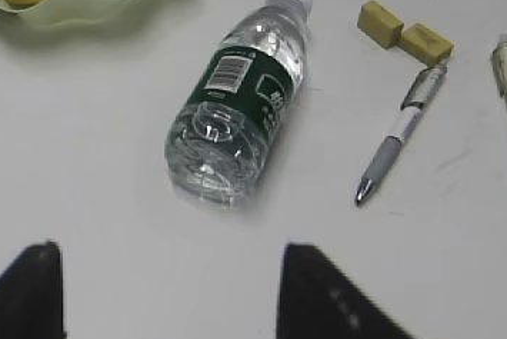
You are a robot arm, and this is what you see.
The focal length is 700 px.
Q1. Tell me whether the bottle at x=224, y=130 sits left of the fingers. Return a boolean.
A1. False

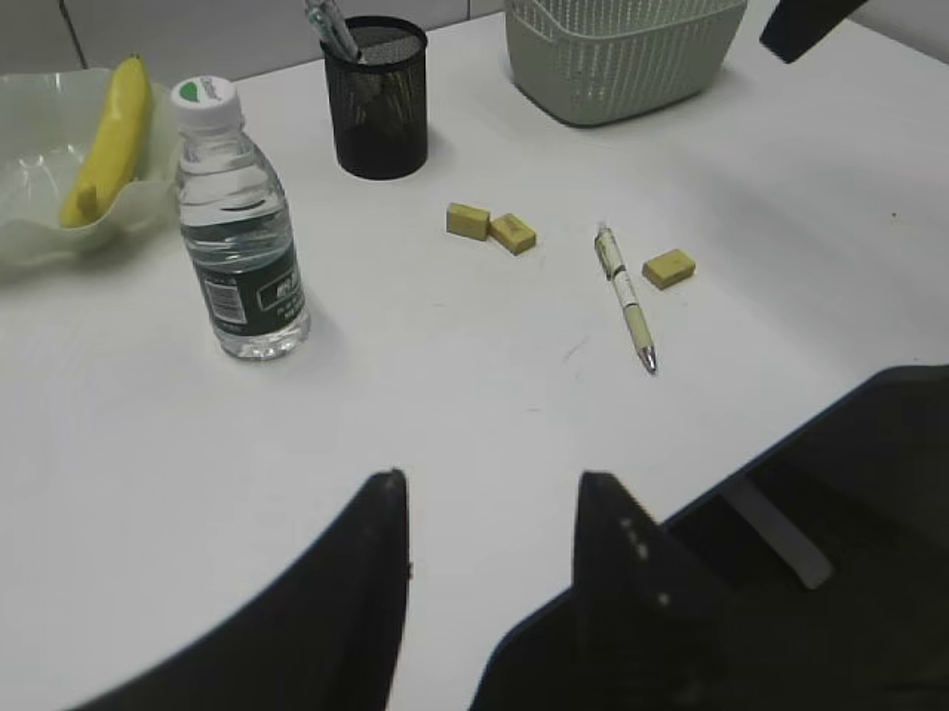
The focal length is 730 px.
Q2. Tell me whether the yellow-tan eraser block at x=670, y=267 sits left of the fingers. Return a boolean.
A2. False

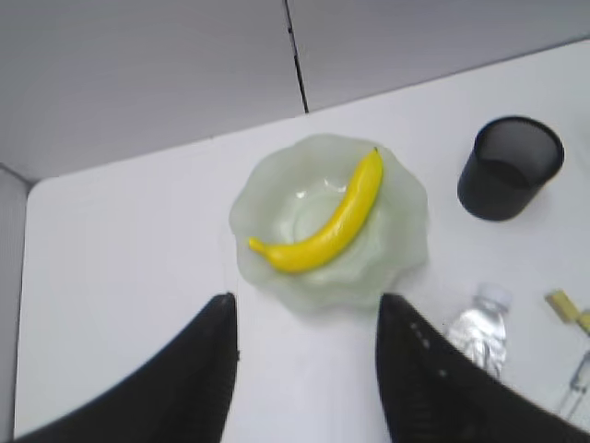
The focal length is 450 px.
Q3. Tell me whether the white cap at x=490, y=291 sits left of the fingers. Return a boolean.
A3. False

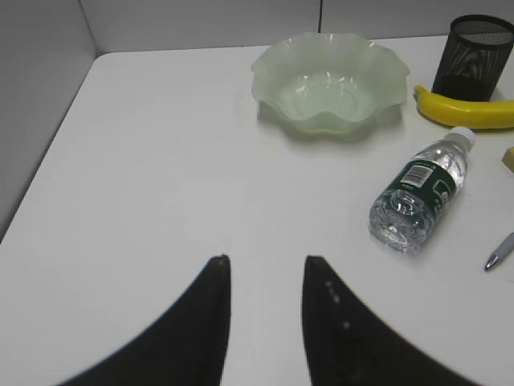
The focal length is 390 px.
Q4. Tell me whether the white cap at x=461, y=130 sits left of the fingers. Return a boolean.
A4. False

